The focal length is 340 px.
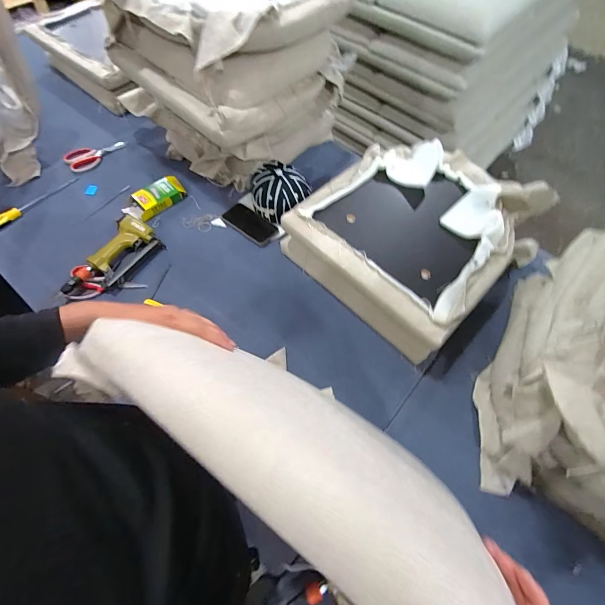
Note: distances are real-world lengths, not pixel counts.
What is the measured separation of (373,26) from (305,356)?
48.93 inches

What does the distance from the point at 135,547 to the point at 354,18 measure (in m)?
1.595

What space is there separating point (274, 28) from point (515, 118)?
1.660m

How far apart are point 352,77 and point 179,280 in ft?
3.887

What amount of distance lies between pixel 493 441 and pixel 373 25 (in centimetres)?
140.4

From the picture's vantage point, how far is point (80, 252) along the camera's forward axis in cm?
94.7

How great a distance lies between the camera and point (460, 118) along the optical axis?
1.309m

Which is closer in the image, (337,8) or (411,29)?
(337,8)

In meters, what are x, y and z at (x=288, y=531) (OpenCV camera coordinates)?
(-0.011, 0.171, 0.251)

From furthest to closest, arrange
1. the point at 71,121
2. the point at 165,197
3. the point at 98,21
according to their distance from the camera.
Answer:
the point at 98,21
the point at 71,121
the point at 165,197

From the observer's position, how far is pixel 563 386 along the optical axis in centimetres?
45.1

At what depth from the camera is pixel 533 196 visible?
2.480 ft

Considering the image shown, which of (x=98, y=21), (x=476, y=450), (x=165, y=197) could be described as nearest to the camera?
(x=476, y=450)

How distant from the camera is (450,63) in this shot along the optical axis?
3.750ft

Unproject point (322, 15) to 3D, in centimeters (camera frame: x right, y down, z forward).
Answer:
(4.8, -66.8, 78.5)

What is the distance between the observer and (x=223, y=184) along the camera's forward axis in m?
1.040

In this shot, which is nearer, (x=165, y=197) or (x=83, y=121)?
(x=165, y=197)

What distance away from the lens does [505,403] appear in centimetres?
71.4

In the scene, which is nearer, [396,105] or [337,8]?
[337,8]

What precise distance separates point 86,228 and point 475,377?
42.57 inches

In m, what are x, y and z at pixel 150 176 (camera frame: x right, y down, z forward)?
(-0.465, -0.384, 1.028)

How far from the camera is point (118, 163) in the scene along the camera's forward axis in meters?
1.077

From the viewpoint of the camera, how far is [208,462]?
0.280 metres
